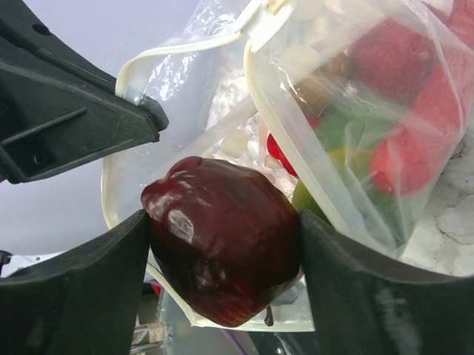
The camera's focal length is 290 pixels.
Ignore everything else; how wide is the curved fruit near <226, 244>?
Approximately 6.6 cm.
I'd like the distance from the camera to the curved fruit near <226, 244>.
About 11.6 cm from the camera.
